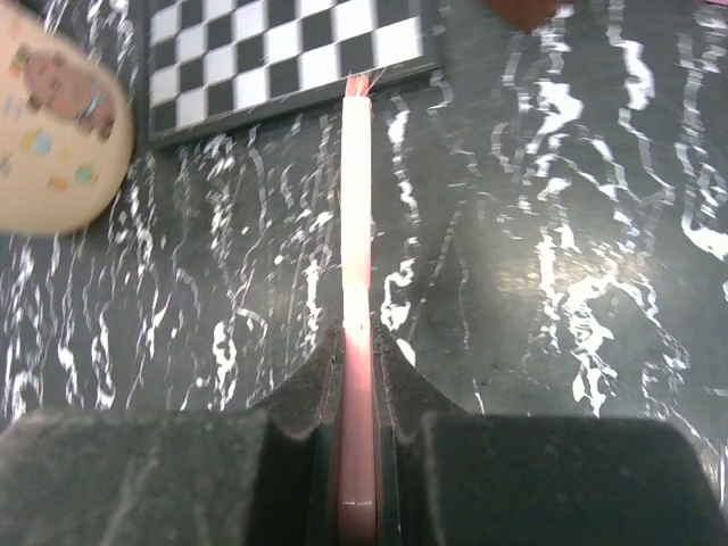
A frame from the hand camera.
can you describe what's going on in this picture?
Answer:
a dark gripper is holding a long, thin pink object upright over a black surface with white marble-like veins. there's a black and white checkered board near the top and a rounded cream-coloured item with a cartoon print in the upper left. bits of a brownish thing and something pink peek in along the top edge.
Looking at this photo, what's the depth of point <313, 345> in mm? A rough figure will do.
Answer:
381 millimeters
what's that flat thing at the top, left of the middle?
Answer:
a black and white checkered board
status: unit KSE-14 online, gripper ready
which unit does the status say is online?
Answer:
KSE-14
